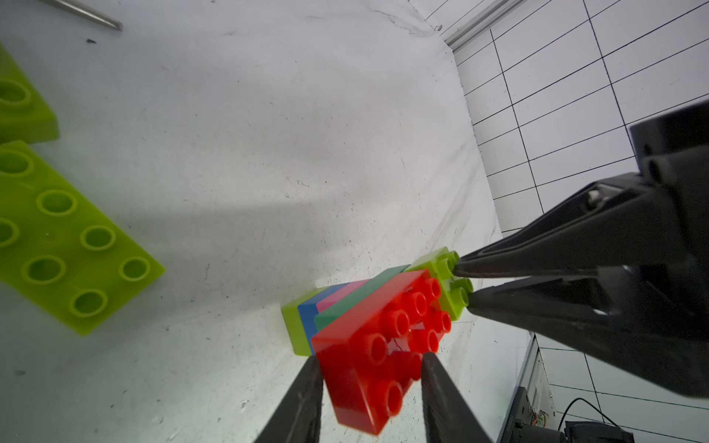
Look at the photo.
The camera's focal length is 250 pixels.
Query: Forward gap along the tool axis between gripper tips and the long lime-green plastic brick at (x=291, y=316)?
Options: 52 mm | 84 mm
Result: 52 mm
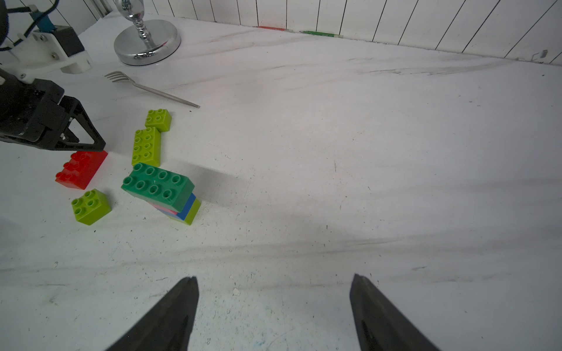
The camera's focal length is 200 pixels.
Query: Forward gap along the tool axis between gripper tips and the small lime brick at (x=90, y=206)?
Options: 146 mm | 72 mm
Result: 146 mm
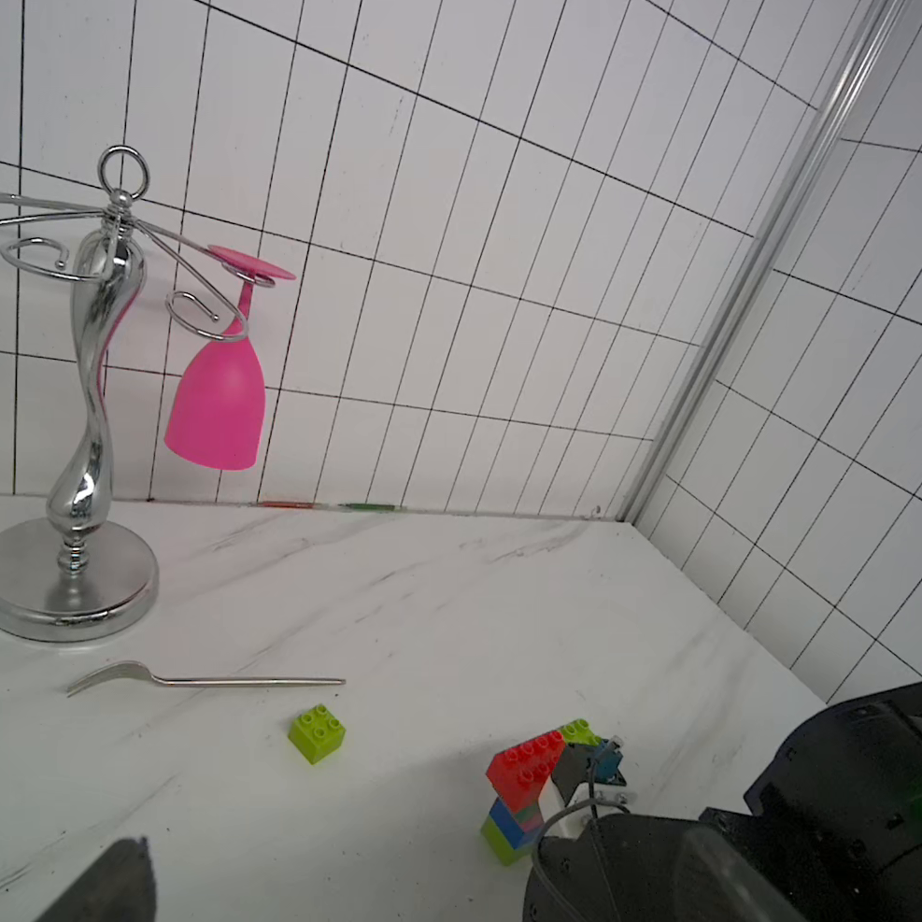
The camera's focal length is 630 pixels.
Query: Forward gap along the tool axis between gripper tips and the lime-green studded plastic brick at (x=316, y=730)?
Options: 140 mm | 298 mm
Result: 298 mm
